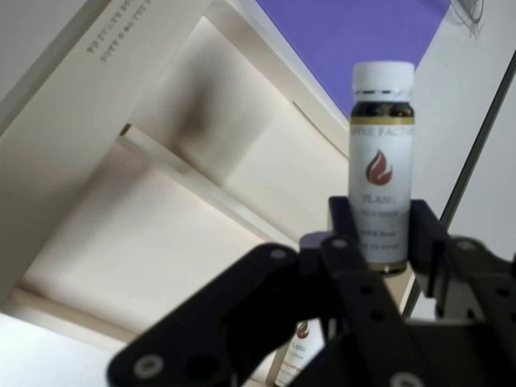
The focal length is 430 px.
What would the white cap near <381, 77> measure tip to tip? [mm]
approximately 21 mm
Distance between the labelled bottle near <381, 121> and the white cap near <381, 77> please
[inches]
approximately 0.6 in
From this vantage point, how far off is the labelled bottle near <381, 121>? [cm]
approximately 14.8 cm
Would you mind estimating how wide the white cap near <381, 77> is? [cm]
approximately 1.3 cm
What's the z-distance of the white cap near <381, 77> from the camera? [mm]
approximately 147 mm
